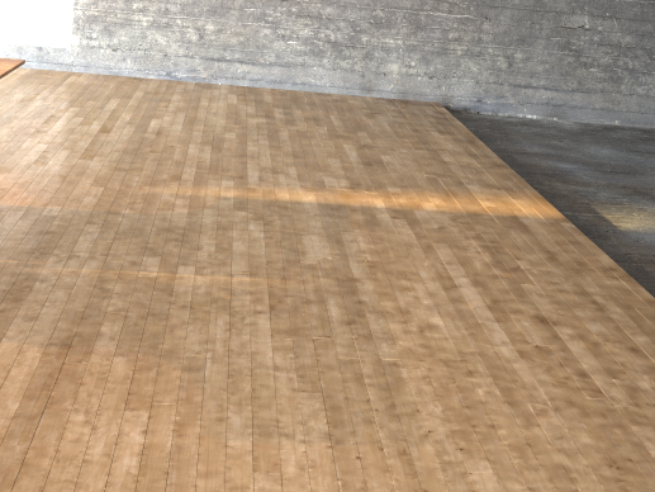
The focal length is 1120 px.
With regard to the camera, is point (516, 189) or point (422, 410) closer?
point (422, 410)

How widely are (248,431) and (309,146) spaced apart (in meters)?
4.65

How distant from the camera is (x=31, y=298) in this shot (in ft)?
14.8

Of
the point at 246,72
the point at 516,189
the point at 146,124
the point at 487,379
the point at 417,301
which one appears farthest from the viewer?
the point at 246,72

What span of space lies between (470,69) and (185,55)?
274 cm

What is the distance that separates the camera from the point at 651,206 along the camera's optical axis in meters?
7.50

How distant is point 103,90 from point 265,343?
582cm

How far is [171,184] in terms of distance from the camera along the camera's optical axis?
6532mm

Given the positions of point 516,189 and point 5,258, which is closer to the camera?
point 5,258

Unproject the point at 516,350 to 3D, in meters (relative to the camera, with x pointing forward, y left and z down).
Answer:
(4.39, -0.73, 0.40)

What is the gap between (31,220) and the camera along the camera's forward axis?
5.57m

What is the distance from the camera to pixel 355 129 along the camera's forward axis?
29.1 ft

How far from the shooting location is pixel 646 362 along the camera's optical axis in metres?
4.39

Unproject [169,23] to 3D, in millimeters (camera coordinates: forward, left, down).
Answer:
(10412, 1484, -2068)

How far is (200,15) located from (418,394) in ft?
23.6

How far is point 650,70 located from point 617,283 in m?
6.11

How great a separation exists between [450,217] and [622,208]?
1.60m

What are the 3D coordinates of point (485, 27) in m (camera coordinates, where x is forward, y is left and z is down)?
(10.64, -1.53, -2.11)

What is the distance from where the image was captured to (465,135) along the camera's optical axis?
9113 mm

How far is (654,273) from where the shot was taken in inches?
232

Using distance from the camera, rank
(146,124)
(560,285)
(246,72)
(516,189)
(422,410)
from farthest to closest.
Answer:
1. (246,72)
2. (146,124)
3. (516,189)
4. (560,285)
5. (422,410)

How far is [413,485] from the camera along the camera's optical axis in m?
3.29

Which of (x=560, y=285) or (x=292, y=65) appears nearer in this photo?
(x=560, y=285)
